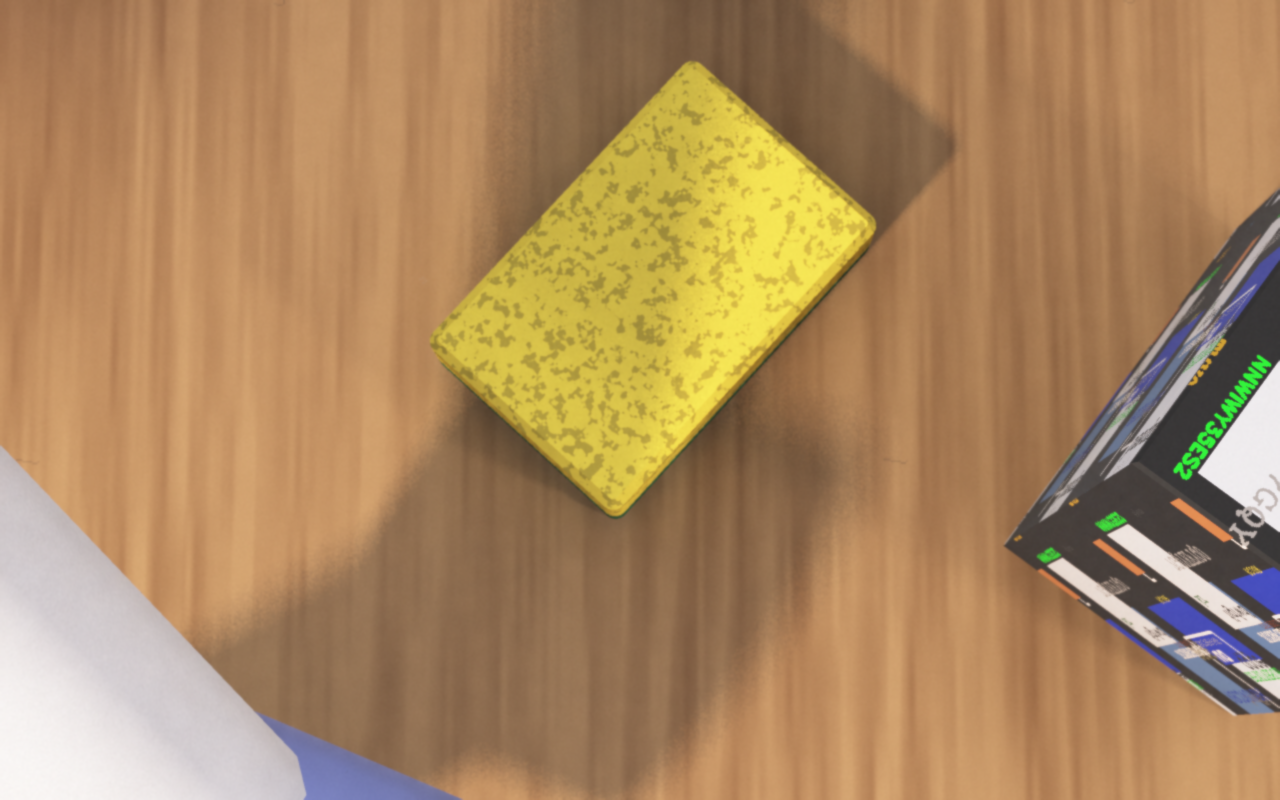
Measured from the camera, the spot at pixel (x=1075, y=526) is 51.4 cm away.
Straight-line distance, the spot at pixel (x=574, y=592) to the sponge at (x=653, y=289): 7.2 cm.
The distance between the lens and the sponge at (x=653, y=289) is 58.1 cm.
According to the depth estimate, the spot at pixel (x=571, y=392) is 57.8 cm from the camera.
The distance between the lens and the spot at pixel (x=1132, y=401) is 52.7 cm.
